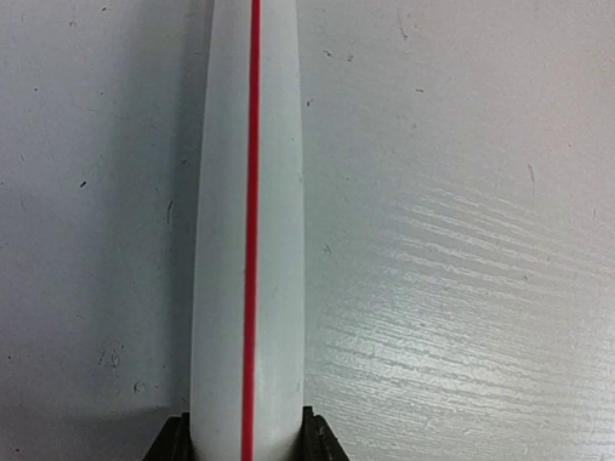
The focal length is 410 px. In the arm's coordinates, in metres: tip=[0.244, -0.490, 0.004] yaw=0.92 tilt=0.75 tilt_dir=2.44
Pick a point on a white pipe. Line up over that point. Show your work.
White pipe: pixel (220, 345)
Where the gripper would land: (249, 427)
Error right in the image: about -0.008 m
Error up in the image: about 0.022 m
Image right, in the arm's axes = (cos(yaw), sin(yaw)) = (cos(0.92), sin(0.92)) = (0.606, 0.796)
Image up, in the arm's axes = (-sin(yaw), cos(yaw)) = (-0.796, 0.606)
Move = error right * image right + error up * image up = -0.008 * (0.606, 0.796) + 0.022 * (-0.796, 0.606) = (-0.022, 0.007) m
New position = tip + move = (0.244, -0.490) + (-0.022, 0.007) = (0.222, -0.483) m
Distance to move = sqrt((-0.022)^2 + 0.007^2) = 0.023 m
Lined up already (within 0.02 m)? 0.023 >= 0.02, so no
